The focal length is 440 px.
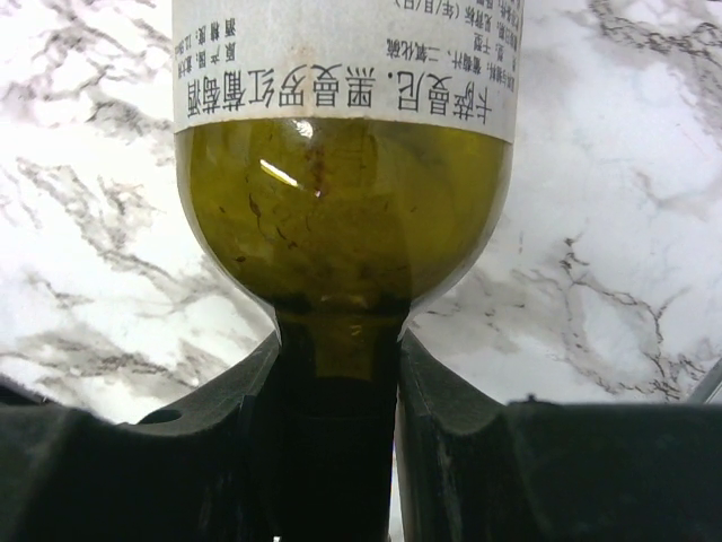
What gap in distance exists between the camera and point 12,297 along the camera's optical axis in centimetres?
22.6

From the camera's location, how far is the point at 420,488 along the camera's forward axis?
8.2 cm

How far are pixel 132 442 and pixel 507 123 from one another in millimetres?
85

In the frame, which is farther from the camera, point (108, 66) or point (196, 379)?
point (196, 379)

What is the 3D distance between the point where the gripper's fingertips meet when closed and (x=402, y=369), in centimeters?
4.6

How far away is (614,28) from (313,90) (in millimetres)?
162

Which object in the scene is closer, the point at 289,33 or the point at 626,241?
the point at 289,33

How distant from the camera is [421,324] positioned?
0.686ft

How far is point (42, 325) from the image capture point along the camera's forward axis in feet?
0.749

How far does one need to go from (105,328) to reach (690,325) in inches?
11.10

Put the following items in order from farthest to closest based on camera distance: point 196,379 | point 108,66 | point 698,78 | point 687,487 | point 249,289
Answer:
1. point 196,379
2. point 108,66
3. point 698,78
4. point 249,289
5. point 687,487

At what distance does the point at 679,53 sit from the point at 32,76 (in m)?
0.276

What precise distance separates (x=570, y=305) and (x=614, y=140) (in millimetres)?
73

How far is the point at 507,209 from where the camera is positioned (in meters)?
0.193

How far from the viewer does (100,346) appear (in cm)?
22.8

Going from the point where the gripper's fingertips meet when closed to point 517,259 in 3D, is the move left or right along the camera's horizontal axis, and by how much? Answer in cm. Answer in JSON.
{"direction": "right", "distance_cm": 7.4}

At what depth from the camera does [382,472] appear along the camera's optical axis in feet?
0.342

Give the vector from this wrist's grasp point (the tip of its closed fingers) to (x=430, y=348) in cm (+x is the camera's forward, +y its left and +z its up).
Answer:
(6.3, -3.7, -1.6)

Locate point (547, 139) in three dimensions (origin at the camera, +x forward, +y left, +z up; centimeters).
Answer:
(18.5, -7.7, 5.7)

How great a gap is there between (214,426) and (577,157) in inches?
7.02

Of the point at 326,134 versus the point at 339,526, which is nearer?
the point at 326,134

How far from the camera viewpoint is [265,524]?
9.4cm

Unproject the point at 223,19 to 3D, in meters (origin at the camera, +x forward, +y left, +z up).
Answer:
(0.074, 0.024, 0.043)

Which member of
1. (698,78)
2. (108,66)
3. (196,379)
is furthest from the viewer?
(196,379)

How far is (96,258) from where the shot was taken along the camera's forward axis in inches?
8.51

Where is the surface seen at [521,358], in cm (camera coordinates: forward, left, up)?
(20.9, -7.4, -4.0)

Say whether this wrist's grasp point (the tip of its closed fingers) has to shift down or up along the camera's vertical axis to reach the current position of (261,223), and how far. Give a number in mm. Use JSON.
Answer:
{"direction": "up", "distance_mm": 29}
